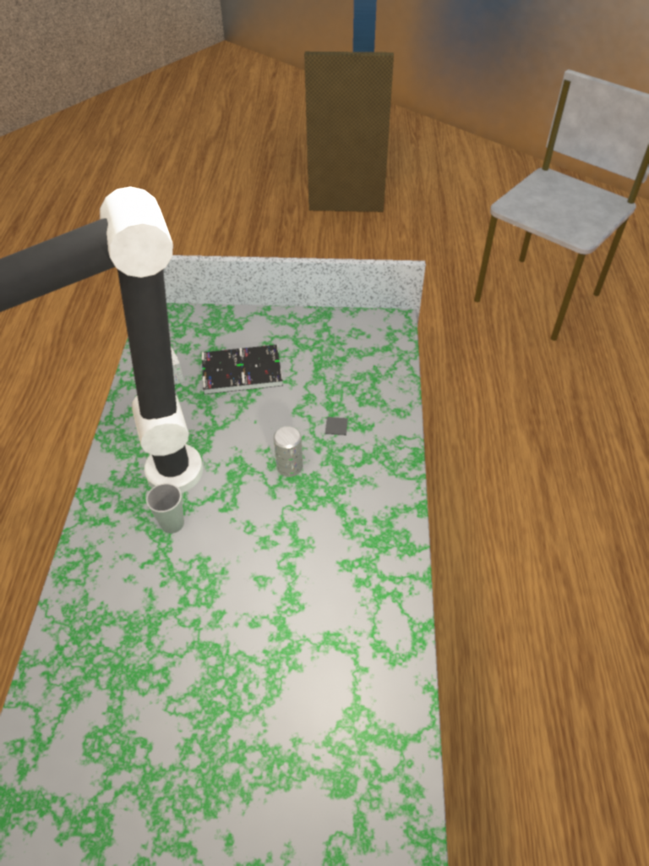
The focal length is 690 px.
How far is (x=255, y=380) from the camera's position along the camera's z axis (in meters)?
1.88

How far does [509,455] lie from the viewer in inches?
98.26

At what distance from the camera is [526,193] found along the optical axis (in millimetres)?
2759

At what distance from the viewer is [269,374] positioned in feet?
6.20

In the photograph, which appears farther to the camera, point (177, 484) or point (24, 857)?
point (177, 484)

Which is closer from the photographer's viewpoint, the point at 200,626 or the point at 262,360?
the point at 200,626

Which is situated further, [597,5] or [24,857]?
[597,5]

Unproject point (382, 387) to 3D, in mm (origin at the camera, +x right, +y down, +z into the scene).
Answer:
(158, -124, 1879)

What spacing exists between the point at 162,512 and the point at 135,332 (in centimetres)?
41.0

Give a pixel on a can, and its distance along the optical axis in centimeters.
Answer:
[288,451], 160.7 centimeters

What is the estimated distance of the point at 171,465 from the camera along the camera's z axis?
161.5 cm

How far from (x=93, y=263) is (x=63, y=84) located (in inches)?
145.38

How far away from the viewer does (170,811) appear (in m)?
1.23

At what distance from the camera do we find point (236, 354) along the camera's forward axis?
194.0 centimetres

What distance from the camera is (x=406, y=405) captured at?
183.7 cm

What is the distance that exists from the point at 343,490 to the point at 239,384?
438 mm

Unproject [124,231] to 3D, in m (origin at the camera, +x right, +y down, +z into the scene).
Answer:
(-0.326, -0.328, 1.120)

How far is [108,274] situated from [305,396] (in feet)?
5.74

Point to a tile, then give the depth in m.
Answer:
[336, 425], 1.789 m
